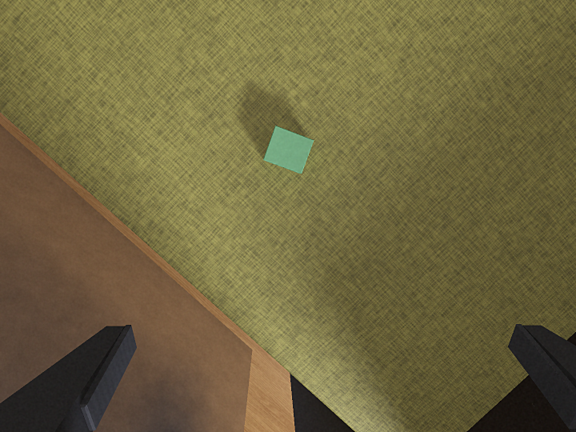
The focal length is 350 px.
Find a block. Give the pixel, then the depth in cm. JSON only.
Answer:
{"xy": [288, 150], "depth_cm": 32.8}

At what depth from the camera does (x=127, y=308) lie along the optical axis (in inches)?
33.64

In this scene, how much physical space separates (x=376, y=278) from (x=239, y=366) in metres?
0.815

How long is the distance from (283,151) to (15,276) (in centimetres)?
64.0

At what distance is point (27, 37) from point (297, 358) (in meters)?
0.418

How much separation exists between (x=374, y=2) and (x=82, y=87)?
11.63 inches

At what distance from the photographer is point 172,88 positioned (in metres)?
0.343

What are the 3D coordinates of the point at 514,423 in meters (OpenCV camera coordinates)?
(0.331, 0.303, 0.511)

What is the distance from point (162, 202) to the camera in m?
0.357

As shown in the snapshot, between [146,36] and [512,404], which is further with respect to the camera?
[512,404]

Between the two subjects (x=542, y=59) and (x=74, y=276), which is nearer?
(x=542, y=59)

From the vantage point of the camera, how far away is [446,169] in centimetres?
36.7

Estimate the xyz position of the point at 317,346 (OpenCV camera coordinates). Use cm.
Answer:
(3.2, 14.3, 38.6)

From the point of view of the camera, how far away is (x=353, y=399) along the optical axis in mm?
396

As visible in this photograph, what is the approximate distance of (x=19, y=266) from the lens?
0.693 m

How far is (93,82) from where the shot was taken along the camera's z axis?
33.9 centimetres

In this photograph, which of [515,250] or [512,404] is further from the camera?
[512,404]

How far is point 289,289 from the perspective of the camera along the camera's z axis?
0.376 metres
